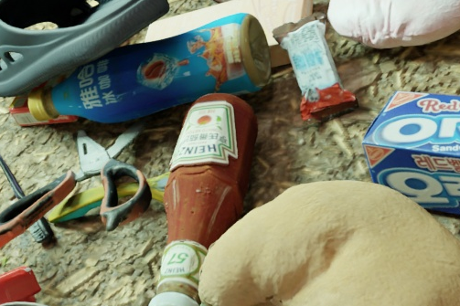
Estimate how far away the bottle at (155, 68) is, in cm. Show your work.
Edge pixels: (11, 106), (268, 47)
Real size across the line of sight ≈ 22.7 cm
Size in the image = √((268 − 11)² + (106 − 47)²) = 264 px
Focal length ≈ 840 px
Depth = focal length × real size / size in the image = 840 × 22.7 / 264 = 72.2 cm
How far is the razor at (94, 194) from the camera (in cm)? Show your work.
Edge pixels: (48, 213), (164, 191)
Real size across the line of sight ≈ 9.5 cm
Size in the image = √((164 − 48)² + (213 − 191)²) = 118 px
Depth = focal length × real size / size in the image = 840 × 9.5 / 118 = 67.6 cm
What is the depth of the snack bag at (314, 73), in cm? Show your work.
Edge pixels: (298, 21), (331, 116)
Real size across the line of sight ≈ 8.0 cm
Size in the image = √((331 − 298)² + (116 − 21)²) = 101 px
Depth = focal length × real size / size in the image = 840 × 8.0 / 101 = 66.5 cm
